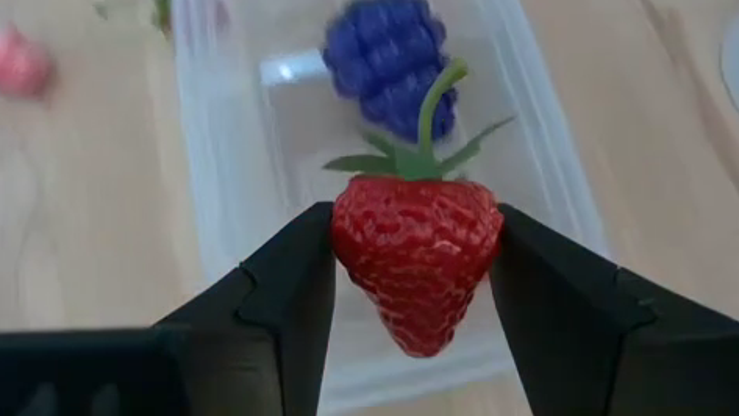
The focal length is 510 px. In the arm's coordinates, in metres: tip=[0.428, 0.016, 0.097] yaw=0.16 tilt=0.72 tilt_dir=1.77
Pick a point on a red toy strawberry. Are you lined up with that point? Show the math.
Red toy strawberry: at (417, 255)
Spot straight below the gripper: (417, 231)
Offset right in the image: about -0.001 m
Offset up in the image: about -0.008 m
Image right, in the arm's axes = (cos(yaw), sin(yaw)) = (cos(0.16), sin(0.16)) = (0.987, 0.159)
Image up, in the arm's axes = (-sin(yaw), cos(yaw)) = (-0.159, 0.987)
Move = offset right * image right + offset up * image up = -0.001 * (0.987, 0.159) + (-0.008) * (-0.159, 0.987) = (0.000, -0.008) m
Target = tip + move = (0.428, 0.016) + (0.000, -0.008) = (0.428, 0.008) m
Length of the move = sqrt(0.000^2 + (-0.008)^2) = 0.008 m
Lined up (within 0.02 m)? 0.008 < 0.02, so yes
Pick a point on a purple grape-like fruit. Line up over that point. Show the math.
Purple grape-like fruit: at (381, 50)
Spot straight below the gripper: (417, 231)
Offset right in the image: about -0.009 m
Offset up in the image: about 0.077 m
Image right, in the arm's axes = (cos(yaw), sin(yaw)) = (cos(0.16), sin(0.16)) = (0.987, 0.159)
Image up, in the arm's axes = (-sin(yaw), cos(yaw)) = (-0.159, 0.987)
Move = offset right * image right + offset up * image up = -0.009 * (0.987, 0.159) + 0.077 * (-0.159, 0.987) = (-0.021, 0.075) m
Target = tip + move = (0.428, 0.016) + (-0.021, 0.075) = (0.407, 0.091) m
Length of the move = sqrt((-0.021)^2 + 0.075^2) = 0.078 m
Lined up already (within 0.02 m)? 0.078 >= 0.02, so no
